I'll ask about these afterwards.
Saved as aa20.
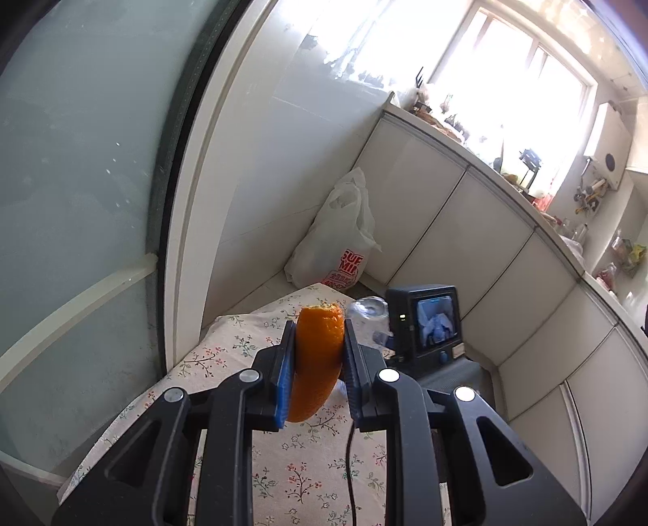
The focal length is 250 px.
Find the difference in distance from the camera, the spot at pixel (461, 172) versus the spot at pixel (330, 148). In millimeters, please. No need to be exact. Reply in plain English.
The spot at pixel (461, 172) sits 143 mm further back.
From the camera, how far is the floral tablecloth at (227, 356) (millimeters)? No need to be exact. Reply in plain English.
Depth: 337 mm.
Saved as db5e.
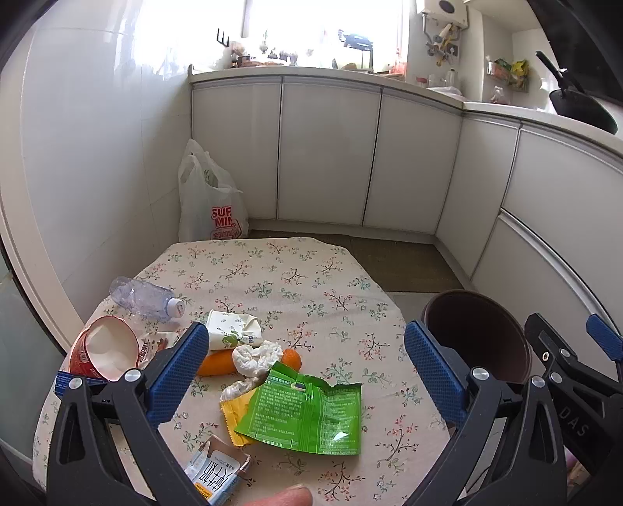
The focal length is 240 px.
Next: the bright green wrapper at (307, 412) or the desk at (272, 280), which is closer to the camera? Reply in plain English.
The bright green wrapper is in front.
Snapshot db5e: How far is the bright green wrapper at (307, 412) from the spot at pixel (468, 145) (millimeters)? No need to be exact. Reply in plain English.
Looks like 1110 mm.
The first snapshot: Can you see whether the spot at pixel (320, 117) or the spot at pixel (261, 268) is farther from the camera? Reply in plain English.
Looks like the spot at pixel (261, 268).
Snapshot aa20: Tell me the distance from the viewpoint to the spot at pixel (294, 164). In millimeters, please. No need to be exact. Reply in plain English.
It's 543 mm away.
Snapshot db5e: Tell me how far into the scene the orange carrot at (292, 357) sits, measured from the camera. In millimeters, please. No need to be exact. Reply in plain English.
Close to 293 mm.
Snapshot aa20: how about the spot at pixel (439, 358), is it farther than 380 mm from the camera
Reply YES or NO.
NO
